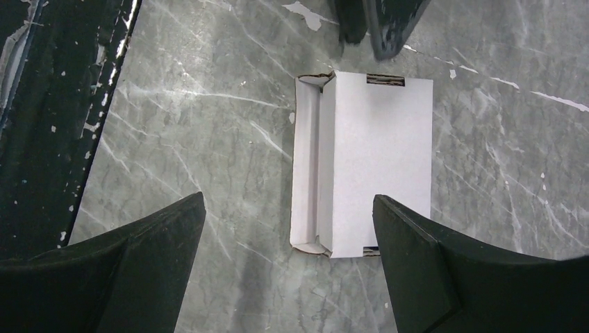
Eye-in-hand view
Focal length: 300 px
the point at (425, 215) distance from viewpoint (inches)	8.8
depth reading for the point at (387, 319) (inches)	9.8
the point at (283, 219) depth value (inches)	9.4
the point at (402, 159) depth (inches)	8.6
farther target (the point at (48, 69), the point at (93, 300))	point at (48, 69)
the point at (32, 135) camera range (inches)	8.5
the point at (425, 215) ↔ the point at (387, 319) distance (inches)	3.8
